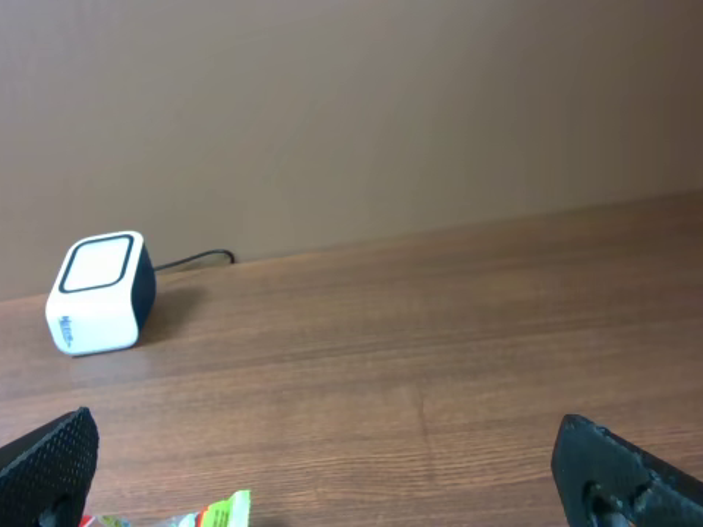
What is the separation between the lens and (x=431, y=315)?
45.3 cm

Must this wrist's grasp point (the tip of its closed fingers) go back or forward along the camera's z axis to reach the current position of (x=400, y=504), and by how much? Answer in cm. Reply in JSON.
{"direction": "forward", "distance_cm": 18.6}

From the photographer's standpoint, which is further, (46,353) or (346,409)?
(46,353)

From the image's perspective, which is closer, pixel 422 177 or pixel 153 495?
pixel 153 495

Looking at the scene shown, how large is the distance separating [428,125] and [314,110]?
5.30 inches

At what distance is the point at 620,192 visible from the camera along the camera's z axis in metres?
0.614

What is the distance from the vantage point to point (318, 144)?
1.847 ft

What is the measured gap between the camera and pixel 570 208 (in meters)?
0.620

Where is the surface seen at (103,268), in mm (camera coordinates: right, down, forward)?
(-261, 5, 483)

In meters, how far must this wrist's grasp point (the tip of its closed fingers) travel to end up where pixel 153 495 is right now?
0.275

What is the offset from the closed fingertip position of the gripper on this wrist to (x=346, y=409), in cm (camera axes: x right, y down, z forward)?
(0.1, 7.5, 26.2)

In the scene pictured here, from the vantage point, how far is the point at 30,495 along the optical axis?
2.81 inches

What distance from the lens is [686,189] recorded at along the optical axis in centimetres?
61.8

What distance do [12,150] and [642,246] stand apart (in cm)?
72.0

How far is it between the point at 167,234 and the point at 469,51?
0.423 metres

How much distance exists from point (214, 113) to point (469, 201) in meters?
0.328

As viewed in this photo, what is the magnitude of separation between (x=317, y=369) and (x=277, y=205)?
260mm

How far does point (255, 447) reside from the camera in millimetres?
334

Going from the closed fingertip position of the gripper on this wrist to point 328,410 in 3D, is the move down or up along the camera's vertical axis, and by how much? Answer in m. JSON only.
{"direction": "down", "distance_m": 0.076}

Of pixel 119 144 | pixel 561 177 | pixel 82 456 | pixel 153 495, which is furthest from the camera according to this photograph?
pixel 561 177

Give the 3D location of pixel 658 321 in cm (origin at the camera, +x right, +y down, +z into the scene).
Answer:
(25.1, 4.7, 40.1)

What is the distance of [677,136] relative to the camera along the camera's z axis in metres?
0.587

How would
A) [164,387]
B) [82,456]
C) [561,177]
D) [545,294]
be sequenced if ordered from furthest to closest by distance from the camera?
[561,177], [545,294], [164,387], [82,456]

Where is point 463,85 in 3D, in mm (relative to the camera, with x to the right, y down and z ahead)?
(126, -202, 545)

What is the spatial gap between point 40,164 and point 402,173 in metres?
0.440

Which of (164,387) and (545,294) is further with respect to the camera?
(545,294)

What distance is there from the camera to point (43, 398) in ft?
1.365
